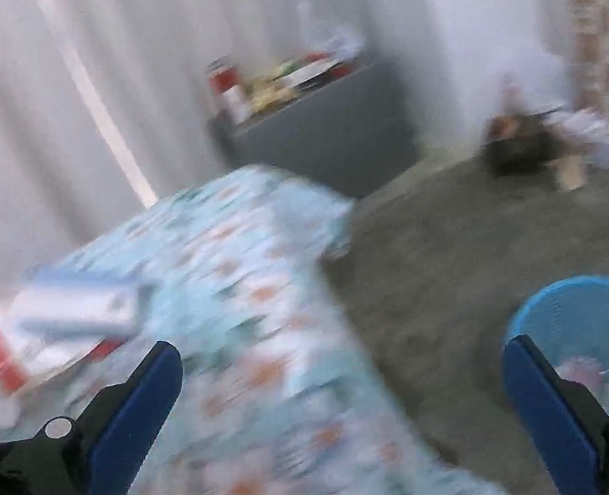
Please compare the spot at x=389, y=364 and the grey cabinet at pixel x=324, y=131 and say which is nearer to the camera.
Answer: the spot at x=389, y=364
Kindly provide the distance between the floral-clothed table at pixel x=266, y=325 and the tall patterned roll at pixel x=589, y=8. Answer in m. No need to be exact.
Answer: 1.28 m
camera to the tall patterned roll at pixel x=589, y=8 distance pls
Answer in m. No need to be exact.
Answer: 0.81 m
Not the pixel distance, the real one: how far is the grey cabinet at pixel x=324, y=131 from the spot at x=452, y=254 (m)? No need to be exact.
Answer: 0.51 m
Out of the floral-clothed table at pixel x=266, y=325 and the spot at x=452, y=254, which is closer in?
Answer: the floral-clothed table at pixel x=266, y=325
